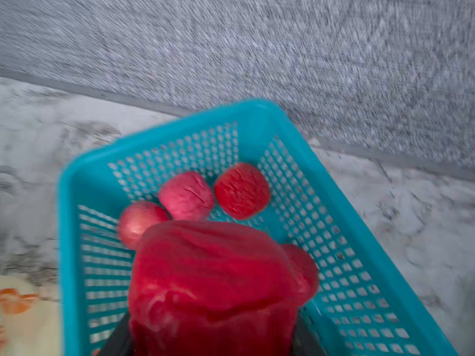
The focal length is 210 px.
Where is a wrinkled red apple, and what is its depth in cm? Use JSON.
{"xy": [241, 187], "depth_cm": 28.5}
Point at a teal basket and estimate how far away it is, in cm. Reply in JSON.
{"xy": [381, 338], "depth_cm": 19.8}
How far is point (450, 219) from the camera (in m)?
0.306
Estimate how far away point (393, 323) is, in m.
0.184
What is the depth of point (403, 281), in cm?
17.8
